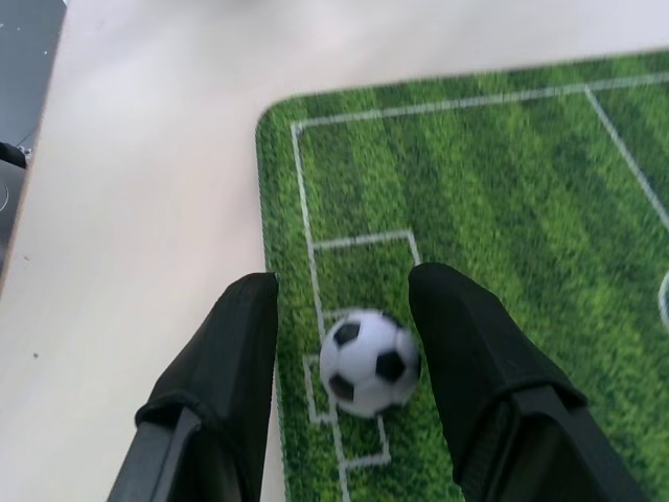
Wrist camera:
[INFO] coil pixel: not in frame
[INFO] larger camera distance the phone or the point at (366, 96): no phone in this image
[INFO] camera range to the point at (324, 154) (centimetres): 13.6
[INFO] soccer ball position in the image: (368, 361)
